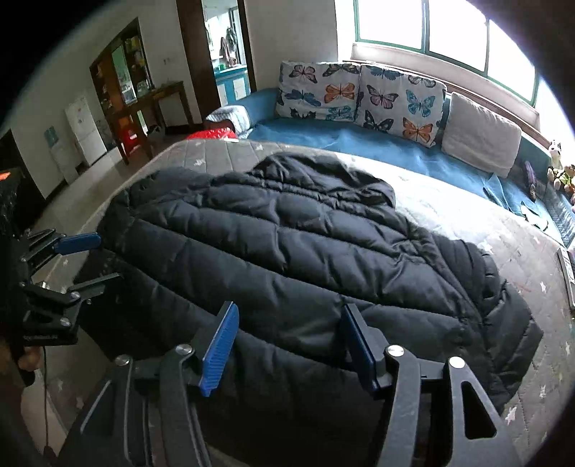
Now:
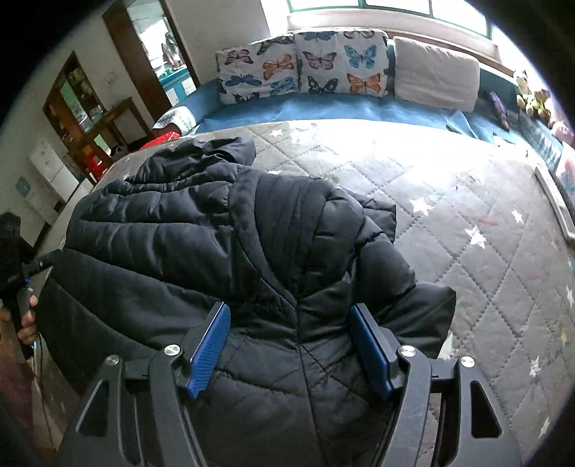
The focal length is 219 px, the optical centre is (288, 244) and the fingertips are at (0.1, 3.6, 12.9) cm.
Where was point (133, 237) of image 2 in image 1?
[323, 251]
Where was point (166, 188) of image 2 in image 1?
[322, 199]
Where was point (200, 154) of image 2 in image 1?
[351, 185]
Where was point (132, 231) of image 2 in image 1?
[312, 242]
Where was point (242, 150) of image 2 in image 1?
[393, 196]
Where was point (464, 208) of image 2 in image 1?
[514, 278]
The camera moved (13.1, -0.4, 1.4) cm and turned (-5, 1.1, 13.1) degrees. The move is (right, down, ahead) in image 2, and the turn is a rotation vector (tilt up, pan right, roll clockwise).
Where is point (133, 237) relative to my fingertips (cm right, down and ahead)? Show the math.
Match in image 1: (323, 251)
Lens distortion: too large to triangulate
Depth by eye ~ 13.4 cm
Right of the camera ~ -11.6 cm
Down from the camera ~ -0.5 cm
Offset = (right, down, depth) - fingertips = (-11.6, -0.5, 13.4) - (0.1, 3.6, 12.9) = (-11.7, -4.1, 0.5) cm
Between the fingers? no
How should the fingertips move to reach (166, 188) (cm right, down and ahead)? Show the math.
Match in image 1: (322, 199)
Lens distortion: too large to triangulate
Depth by eye ~ 17.6 cm
Right of the camera ~ -11.4 cm
Down from the camera ~ -5.2 cm
Offset = (right, down, depth) - fingertips = (-11.4, -5.2, 17.6) - (0.1, 3.6, 12.9) = (-11.5, -8.8, 4.7) cm
Between the fingers? no
